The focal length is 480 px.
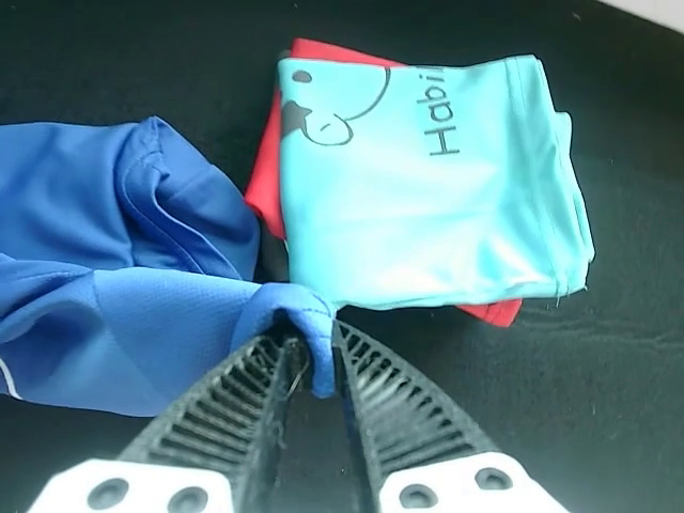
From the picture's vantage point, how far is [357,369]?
0.108 metres

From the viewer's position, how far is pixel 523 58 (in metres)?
0.299

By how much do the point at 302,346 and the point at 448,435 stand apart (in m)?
0.048

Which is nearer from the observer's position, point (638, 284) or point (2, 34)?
point (2, 34)

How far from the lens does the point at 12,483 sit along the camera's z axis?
0.790ft

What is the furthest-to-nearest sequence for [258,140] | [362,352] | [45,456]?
[258,140] → [45,456] → [362,352]

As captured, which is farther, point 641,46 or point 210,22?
point 641,46

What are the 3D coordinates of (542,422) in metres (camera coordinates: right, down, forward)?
(0.132, 0.114, 0.333)

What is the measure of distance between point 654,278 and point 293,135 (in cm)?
31.6

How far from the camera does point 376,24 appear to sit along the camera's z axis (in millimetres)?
371

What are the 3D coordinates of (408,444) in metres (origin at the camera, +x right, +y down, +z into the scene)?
(0.010, 0.034, 0.087)

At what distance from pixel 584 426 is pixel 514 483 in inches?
12.31

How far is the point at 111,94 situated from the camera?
11.77 inches

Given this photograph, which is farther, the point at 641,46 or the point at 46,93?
the point at 641,46

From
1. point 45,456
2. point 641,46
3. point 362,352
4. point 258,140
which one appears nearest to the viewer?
point 362,352

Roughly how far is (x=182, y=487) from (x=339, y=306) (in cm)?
16.8

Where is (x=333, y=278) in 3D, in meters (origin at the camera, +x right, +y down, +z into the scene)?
(-0.009, 0.011, 0.238)

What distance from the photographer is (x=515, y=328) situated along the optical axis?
34.4 centimetres

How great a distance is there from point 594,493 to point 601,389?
0.232ft

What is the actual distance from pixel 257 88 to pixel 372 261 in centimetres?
16.2

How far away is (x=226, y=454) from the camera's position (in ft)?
0.282

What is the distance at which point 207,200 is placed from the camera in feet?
0.808

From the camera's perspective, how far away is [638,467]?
0.347m
